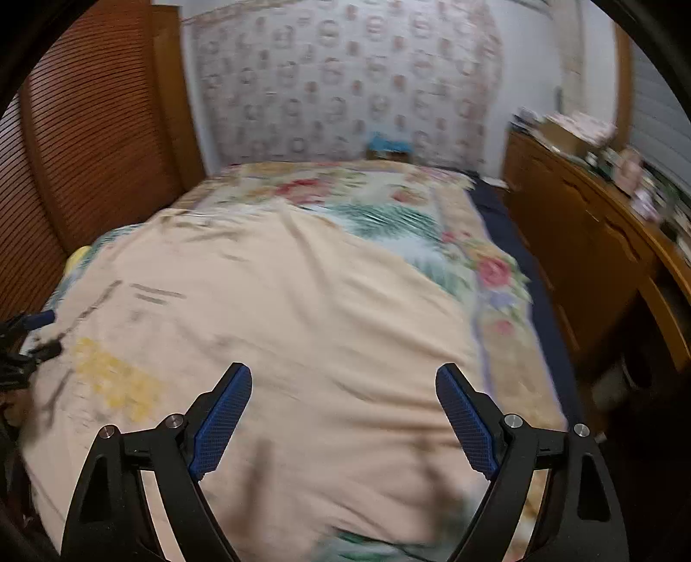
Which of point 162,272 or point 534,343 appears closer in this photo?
point 162,272

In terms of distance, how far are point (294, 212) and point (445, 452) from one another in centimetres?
29.5

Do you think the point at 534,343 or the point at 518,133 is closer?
the point at 534,343

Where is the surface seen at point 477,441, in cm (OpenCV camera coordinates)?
(4.1, 4.4, 6.9)

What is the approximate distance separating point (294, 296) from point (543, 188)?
1.528 m

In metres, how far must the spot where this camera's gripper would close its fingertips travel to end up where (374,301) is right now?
0.087

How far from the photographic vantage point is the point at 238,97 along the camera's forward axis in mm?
1519

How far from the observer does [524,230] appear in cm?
135.9

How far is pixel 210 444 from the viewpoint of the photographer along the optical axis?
6.7 cm

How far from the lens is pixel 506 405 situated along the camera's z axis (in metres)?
0.369

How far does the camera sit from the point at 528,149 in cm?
118.3

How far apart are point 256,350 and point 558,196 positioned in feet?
4.768

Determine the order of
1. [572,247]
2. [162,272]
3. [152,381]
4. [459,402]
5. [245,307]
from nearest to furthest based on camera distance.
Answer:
[459,402]
[152,381]
[245,307]
[162,272]
[572,247]

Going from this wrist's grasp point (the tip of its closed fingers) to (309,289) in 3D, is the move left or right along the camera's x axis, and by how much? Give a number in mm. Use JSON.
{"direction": "left", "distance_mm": 31}

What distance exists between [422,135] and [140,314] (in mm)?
1913

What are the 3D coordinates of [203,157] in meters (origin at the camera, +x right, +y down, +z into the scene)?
(-1.192, -1.180, 1.844)

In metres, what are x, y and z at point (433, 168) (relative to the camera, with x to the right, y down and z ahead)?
(0.443, -0.647, 1.212)

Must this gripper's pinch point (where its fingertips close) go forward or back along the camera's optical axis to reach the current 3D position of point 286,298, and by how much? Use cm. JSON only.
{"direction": "forward", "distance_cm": 8.8}

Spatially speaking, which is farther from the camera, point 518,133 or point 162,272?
point 518,133

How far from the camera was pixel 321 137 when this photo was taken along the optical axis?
1.729 m

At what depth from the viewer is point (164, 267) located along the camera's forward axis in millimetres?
261

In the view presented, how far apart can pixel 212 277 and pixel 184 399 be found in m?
0.131

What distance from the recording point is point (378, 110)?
5.044 ft

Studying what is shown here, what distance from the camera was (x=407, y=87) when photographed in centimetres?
137.2

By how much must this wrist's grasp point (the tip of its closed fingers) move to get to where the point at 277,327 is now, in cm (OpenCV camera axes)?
(-5.1, -1.4, 6.7)

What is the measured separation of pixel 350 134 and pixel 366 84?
0.395m

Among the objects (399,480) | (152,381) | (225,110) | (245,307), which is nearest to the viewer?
(399,480)
